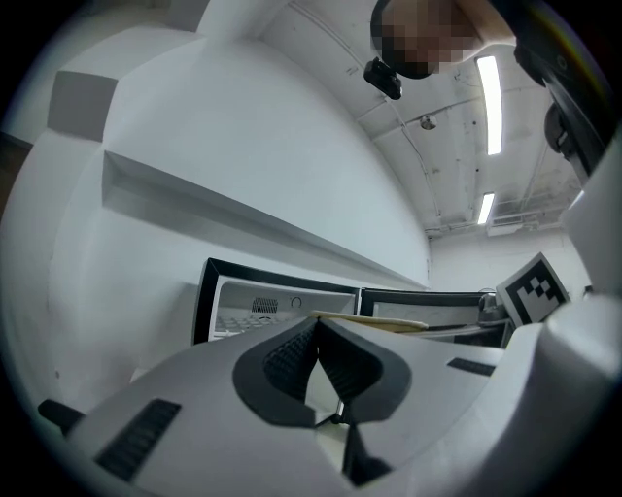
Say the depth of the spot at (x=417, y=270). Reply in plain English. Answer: Measured from the camera, the spot at (x=417, y=270) is 228.6 centimeters away.
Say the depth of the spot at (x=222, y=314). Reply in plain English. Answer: Measured from the camera, the spot at (x=222, y=314) is 35.6 centimeters away.
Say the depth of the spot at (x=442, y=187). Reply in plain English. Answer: Measured from the camera, the spot at (x=442, y=187) is 222.8 centimeters away.
